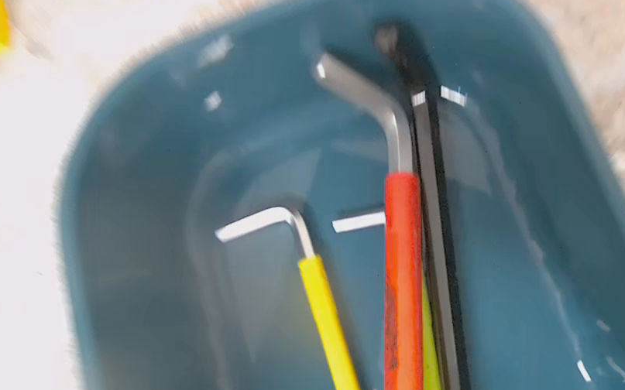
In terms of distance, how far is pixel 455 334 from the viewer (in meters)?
0.20

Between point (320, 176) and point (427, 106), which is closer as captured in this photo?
point (427, 106)

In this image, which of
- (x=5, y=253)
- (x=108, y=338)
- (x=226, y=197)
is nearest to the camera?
(x=108, y=338)

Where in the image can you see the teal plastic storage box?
[107, 198]

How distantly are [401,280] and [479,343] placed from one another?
0.138 ft

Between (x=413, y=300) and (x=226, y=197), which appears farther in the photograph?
(x=226, y=197)

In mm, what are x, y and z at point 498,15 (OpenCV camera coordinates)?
(64, -57, 168)

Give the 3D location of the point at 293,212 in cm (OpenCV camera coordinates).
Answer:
(-0.6, 0.7, 23.0)

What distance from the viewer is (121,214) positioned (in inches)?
7.72

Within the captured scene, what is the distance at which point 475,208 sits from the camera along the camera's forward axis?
0.21m

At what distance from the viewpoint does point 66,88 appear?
10.88 inches

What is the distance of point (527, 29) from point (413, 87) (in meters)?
0.06

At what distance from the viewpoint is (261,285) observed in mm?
229

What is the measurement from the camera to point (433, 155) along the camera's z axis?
8.17 inches

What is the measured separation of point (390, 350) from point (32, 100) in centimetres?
20.8

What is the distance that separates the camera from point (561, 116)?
152 mm

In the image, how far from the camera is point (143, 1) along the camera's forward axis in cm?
27.6

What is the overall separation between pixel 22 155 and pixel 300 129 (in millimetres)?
135
